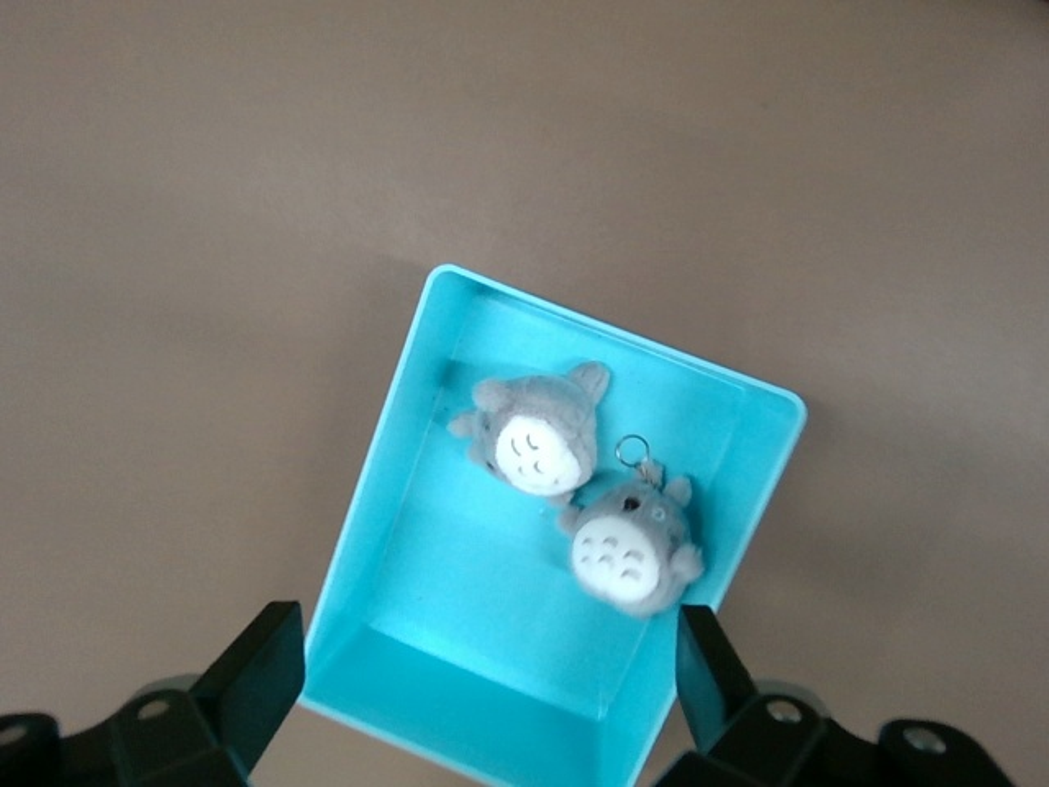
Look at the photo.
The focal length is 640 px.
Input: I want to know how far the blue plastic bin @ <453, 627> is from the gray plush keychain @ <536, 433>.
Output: 212 millimeters.
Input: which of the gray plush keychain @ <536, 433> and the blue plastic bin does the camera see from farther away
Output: The blue plastic bin.
